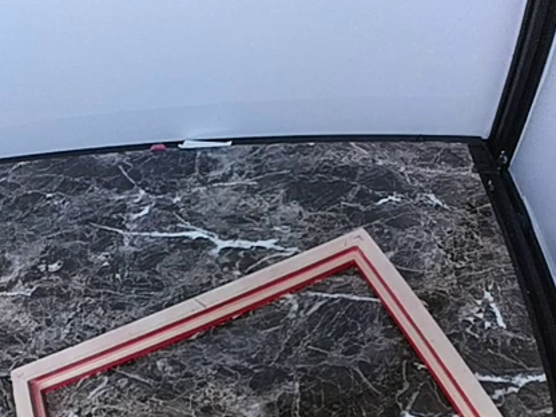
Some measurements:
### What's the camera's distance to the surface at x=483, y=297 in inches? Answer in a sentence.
It's about 14.8 in away.

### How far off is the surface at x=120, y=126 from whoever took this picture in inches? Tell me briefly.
About 21.1 in.

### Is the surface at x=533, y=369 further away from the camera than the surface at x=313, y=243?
no

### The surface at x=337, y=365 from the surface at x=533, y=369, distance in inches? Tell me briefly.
~6.7 in

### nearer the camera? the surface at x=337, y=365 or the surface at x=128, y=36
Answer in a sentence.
The surface at x=337, y=365 is closest.

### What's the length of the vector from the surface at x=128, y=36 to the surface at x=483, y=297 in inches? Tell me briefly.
Around 17.2 in.

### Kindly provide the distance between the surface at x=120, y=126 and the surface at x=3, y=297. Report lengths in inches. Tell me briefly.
roughly 9.8 in

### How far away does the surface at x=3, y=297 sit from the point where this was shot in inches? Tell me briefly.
Close to 15.4 in.

